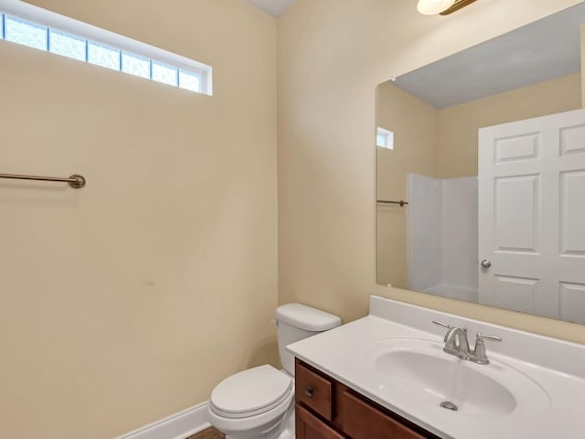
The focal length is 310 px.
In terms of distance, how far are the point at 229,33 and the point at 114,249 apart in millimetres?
1441

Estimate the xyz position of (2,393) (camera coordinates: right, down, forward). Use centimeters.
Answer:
(-120, 72, 133)

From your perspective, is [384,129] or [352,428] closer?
[352,428]

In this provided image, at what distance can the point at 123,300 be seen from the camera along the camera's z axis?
1.59 m

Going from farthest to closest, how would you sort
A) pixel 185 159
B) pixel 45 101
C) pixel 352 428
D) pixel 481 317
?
pixel 185 159, pixel 45 101, pixel 481 317, pixel 352 428

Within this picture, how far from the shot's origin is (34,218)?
1377 millimetres

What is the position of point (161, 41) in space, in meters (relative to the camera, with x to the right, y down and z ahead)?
(-0.70, -0.96, 1.68)

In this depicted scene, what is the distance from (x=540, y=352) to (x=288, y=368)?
4.02 ft

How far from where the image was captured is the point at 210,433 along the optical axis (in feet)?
5.89

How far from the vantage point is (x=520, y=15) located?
1.03 m

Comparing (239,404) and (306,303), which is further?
(306,303)

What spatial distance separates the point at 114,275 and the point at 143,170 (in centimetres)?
55

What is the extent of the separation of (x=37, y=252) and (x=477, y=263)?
186cm

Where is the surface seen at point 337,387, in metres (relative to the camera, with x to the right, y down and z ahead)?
(0.15, 0.55, 1.00)

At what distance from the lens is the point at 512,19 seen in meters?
1.05

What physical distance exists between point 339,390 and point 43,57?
1808 millimetres

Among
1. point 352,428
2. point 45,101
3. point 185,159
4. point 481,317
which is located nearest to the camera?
point 352,428

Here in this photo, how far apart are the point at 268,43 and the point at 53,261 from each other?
180 centimetres

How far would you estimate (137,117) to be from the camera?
161 centimetres

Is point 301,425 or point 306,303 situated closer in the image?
point 301,425

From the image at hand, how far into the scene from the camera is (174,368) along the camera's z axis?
1.75 m

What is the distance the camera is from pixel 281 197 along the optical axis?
2117mm

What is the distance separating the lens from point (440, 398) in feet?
3.41
